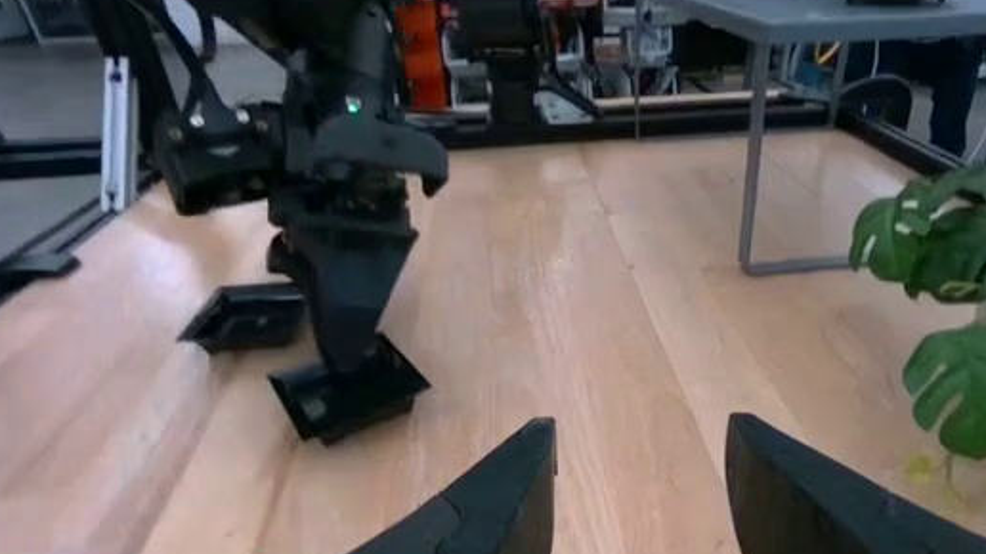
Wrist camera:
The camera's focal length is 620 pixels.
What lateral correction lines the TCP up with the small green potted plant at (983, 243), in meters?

Roughly 0.165 meters right.

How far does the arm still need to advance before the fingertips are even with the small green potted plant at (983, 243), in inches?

About 6.4 inches.

